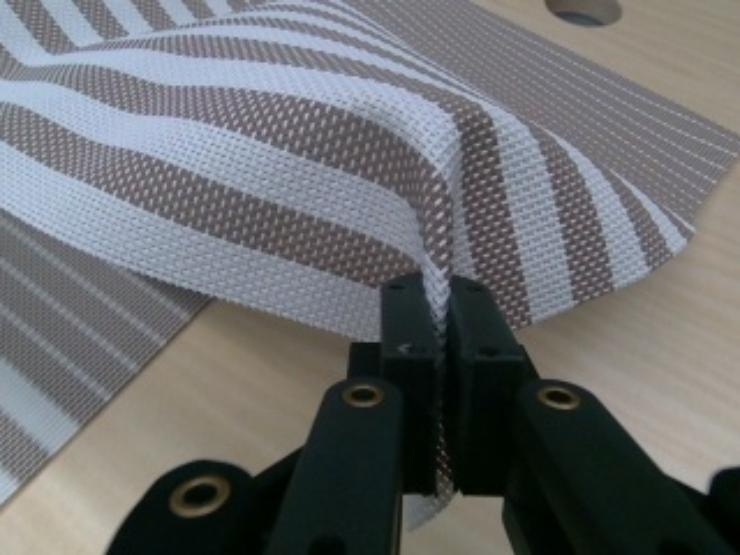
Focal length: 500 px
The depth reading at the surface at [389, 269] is 13.7 centimeters.
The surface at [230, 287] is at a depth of 14.4 centimeters.
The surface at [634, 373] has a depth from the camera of 18.3 centimeters.
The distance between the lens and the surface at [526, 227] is 14.5 centimeters.
